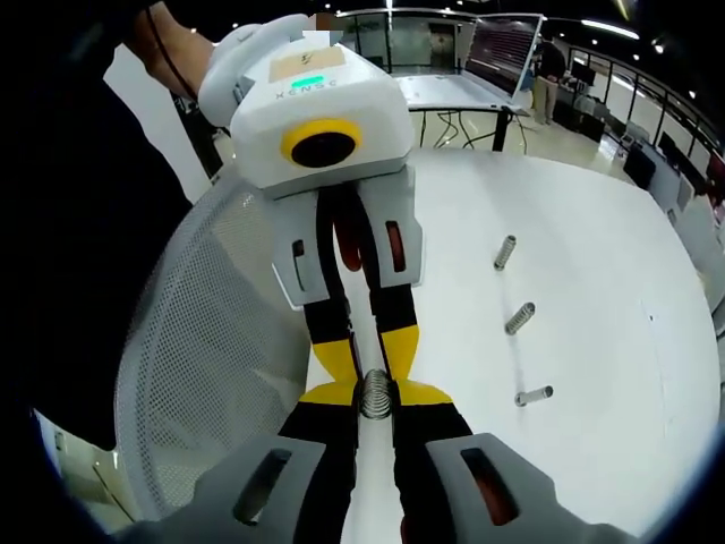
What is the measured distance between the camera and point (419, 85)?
446 mm

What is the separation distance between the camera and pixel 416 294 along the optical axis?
28.8 cm

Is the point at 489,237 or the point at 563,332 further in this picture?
the point at 489,237

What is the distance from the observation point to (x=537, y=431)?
171mm

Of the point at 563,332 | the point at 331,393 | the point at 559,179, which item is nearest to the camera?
the point at 331,393

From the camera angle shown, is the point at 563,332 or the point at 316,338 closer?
the point at 316,338

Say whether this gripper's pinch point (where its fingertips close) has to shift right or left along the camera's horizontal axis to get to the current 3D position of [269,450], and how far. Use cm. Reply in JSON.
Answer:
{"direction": "left", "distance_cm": 3.2}

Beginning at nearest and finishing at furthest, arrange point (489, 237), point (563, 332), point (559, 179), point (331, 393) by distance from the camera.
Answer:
point (331, 393), point (563, 332), point (489, 237), point (559, 179)

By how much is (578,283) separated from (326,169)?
0.375m

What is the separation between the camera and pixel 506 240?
25.2 cm

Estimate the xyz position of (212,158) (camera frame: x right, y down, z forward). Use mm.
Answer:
(-1685, -1262, 1905)

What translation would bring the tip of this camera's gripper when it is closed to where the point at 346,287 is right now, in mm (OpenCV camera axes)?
(-36, -49, 179)

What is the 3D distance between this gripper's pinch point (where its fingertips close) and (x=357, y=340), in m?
0.139

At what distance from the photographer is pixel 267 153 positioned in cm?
7.0

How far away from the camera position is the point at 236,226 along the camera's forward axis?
0.246 m

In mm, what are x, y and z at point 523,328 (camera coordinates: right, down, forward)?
(184, 61, 243)

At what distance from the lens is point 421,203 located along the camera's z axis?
15.10 inches

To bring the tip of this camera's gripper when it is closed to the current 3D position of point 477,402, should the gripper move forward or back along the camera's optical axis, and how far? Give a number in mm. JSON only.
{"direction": "forward", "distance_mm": 80}

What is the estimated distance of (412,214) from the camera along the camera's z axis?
0.118m

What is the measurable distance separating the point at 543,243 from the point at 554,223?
7.1 centimetres

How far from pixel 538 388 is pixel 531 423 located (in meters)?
0.041

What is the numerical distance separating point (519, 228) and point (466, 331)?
8.31 inches

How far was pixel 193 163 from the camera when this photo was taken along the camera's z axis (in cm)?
155.1

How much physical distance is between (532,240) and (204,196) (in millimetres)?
453

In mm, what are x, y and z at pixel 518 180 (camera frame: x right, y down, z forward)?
(311, -204, 410)

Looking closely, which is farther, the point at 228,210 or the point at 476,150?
the point at 476,150
